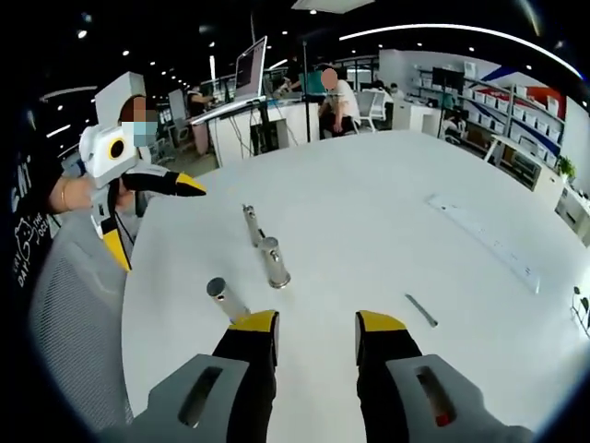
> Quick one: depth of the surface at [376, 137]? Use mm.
671
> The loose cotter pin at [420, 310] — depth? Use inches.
6.9
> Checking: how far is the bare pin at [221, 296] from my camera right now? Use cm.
14.6
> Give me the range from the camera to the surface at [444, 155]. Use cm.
54.1
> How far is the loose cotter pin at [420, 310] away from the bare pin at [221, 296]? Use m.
0.203
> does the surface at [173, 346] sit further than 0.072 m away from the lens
yep
